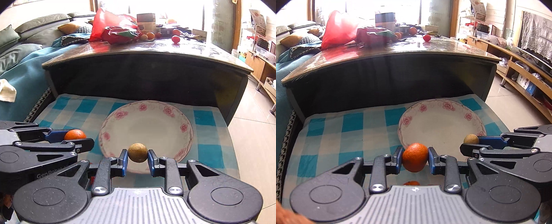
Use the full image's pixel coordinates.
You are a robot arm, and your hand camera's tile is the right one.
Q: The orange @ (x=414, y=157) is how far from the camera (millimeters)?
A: Somewhere near 134mm.
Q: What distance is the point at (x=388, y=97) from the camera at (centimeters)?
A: Approximately 32.8cm.
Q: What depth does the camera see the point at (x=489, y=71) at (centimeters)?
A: Approximately 34.9cm.
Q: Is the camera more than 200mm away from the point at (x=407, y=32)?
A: Yes.
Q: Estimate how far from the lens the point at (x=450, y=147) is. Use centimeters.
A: Approximately 24.7cm.
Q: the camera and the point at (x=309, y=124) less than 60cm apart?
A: Yes.
